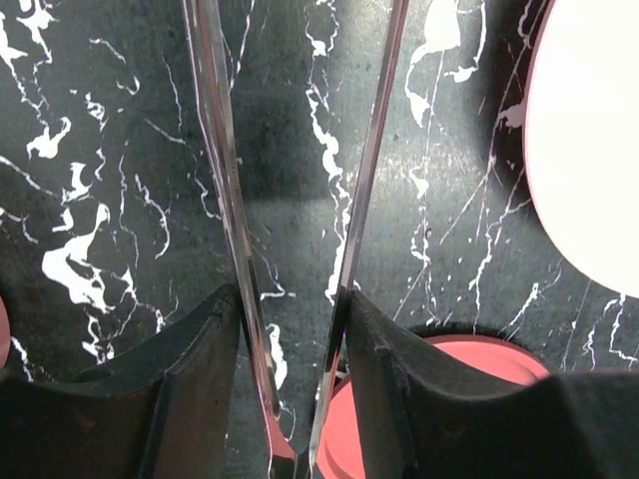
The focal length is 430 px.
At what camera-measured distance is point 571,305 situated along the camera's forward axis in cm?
23.1

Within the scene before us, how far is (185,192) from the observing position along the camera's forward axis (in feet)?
0.59

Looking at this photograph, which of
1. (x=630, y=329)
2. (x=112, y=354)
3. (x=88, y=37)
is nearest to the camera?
(x=88, y=37)

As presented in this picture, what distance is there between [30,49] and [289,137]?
9.9 centimetres

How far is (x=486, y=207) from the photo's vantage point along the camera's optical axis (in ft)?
0.65

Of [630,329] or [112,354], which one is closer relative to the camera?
[112,354]

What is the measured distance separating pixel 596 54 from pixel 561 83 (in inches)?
0.71

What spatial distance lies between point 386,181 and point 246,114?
0.07m

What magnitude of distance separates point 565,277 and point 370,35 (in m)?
0.15

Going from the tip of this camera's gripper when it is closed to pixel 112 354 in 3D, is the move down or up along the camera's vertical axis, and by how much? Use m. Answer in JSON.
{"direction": "down", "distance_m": 0.042}

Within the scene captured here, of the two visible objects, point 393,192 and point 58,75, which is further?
point 393,192

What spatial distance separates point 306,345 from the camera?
0.23 m

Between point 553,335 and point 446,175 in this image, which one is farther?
point 553,335

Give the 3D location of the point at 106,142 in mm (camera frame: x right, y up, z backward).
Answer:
(-85, 39, -168)

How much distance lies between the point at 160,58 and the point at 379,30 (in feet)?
0.27

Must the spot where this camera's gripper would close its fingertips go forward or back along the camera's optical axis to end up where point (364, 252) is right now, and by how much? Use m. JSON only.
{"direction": "forward", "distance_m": 0.055}

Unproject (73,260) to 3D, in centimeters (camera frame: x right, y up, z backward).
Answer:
(-11.3, -1.0, -19.3)

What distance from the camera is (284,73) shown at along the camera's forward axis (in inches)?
6.40

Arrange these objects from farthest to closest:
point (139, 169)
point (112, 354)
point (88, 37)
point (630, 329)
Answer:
point (630, 329) → point (112, 354) → point (139, 169) → point (88, 37)

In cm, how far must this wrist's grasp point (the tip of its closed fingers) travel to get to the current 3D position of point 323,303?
7.0

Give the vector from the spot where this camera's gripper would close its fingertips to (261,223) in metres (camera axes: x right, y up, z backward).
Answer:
(-0.016, 0.026, -0.043)

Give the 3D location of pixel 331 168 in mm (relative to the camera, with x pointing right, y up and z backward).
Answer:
(5, 30, -182)

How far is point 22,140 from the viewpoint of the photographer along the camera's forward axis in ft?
0.54

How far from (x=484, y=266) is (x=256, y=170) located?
0.12m

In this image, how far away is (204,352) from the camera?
0.09 meters

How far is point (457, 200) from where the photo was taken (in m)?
0.20

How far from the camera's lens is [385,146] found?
180 mm
